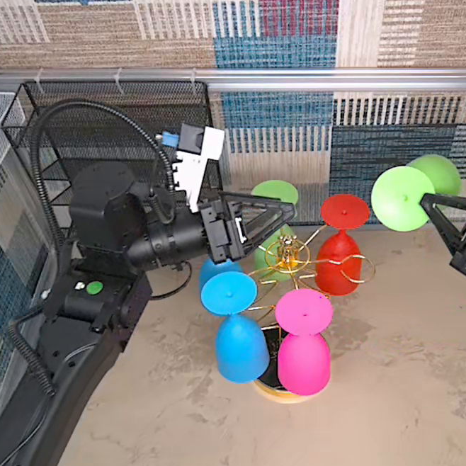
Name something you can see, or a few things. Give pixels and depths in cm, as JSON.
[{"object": "pink wine glass", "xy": [303, 365], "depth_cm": 77.3}]
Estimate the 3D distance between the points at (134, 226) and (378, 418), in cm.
60.0
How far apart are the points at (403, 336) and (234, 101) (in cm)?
55.5
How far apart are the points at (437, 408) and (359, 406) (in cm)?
13.8
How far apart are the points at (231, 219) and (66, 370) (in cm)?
21.2
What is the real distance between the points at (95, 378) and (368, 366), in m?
0.604
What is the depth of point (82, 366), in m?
0.480
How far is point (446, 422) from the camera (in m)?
0.936
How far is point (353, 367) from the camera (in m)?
1.013
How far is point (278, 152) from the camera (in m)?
1.120
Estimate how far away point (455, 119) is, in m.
1.065
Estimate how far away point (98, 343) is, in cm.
49.1
